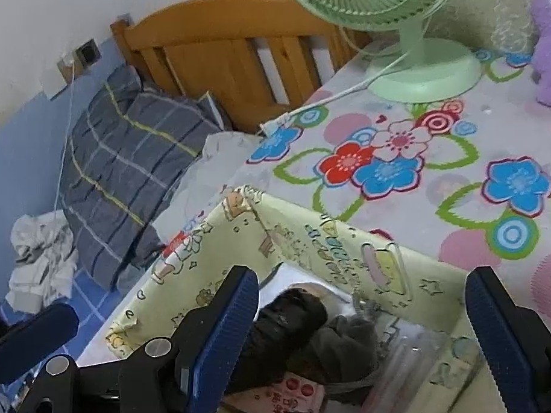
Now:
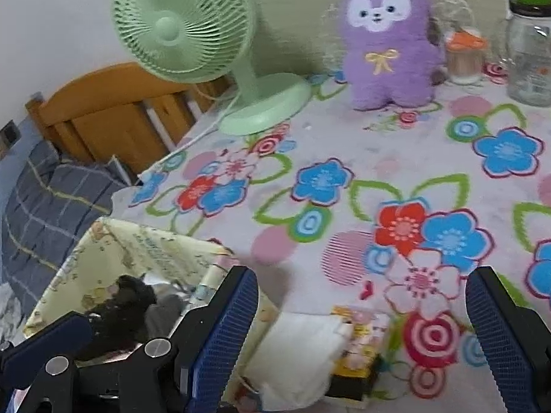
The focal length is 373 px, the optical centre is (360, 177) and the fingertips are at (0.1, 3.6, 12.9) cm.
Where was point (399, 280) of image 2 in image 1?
out of view
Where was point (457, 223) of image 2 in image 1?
out of view
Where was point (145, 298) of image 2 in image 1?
[314, 319]
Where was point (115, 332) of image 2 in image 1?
[267, 364]
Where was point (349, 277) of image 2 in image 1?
out of view
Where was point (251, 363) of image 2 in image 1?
out of view
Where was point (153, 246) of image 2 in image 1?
[335, 247]
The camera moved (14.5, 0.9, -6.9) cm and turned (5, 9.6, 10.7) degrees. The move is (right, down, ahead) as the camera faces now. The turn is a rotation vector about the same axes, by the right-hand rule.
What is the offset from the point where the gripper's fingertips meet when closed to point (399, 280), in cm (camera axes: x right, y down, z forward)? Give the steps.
Match in image 1: out of view, so can't triangulate
Depth ≈ 31.7 cm
Right of the camera ≈ 3.5 cm
Down from the camera ≈ 9.0 cm
Offset = (right, down, depth) − fingertips = (3.5, 9.0, 31.7) − (0.1, 3.6, 12.9) = (3.4, 5.4, 18.8) cm
Would closing now pinch that exact spot? no
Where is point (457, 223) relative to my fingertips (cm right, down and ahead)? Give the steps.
Match in image 1: out of view, so can't triangulate
Depth ≈ 34.8 cm
Right of the camera ≈ 9.3 cm
Down from the camera ≈ 4.4 cm
Offset = (right, down, depth) − fingertips = (9.3, 4.4, 34.8) − (0.1, 3.6, 12.9) = (9.2, 0.8, 21.9) cm
Would closing now pinch that exact spot? no
